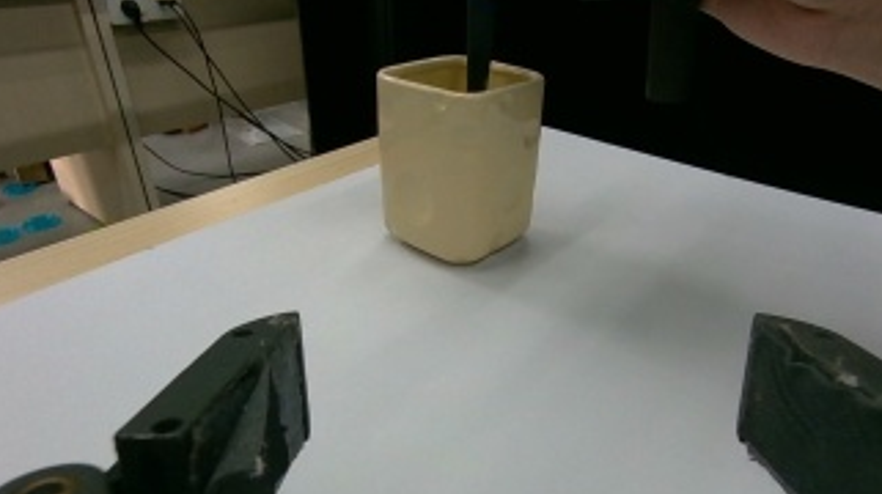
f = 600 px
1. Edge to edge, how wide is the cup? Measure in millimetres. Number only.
98
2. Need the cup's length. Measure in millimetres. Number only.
137
